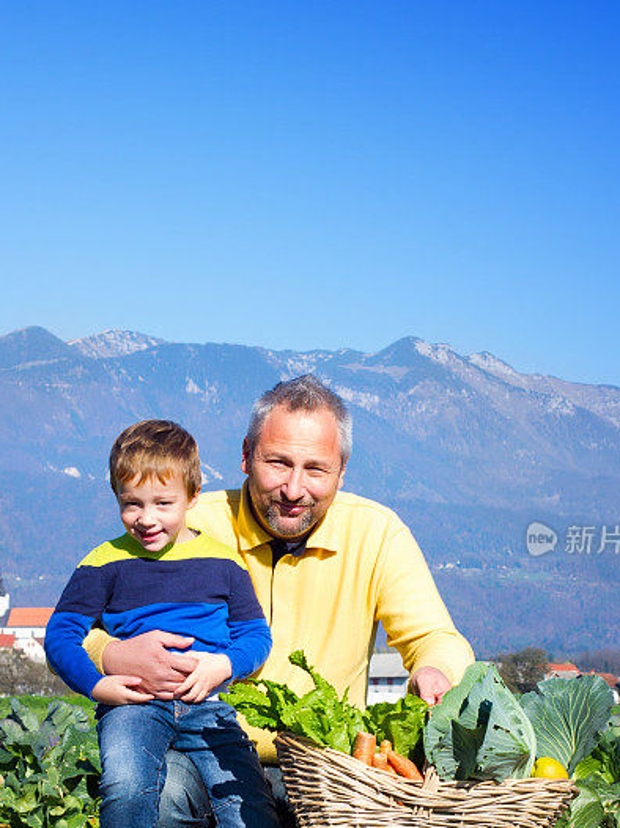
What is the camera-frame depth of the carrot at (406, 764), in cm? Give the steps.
Edges: (386, 757), (422, 779)
True span parallel to the image plane ≈ 10.5 cm
Span in the image = sqrt((422 - 386)^2 + (779 - 757)^2) = 42 px
Focal length ≈ 1150 px
Depth = focal length * true span / span in the image = 1150 * 10.5 / 42 = 287.5 cm
